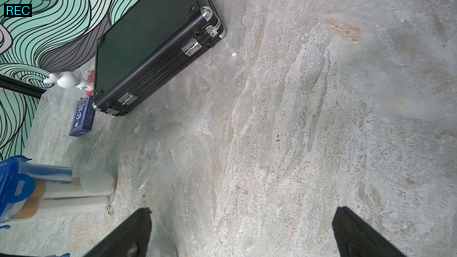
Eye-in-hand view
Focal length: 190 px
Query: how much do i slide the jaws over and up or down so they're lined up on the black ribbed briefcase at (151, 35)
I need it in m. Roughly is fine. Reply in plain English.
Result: 0.17 m left and 0.05 m up to line up with the black ribbed briefcase at (151, 35).
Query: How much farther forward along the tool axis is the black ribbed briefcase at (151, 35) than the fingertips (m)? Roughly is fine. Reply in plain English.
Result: About 0.32 m along the axis.
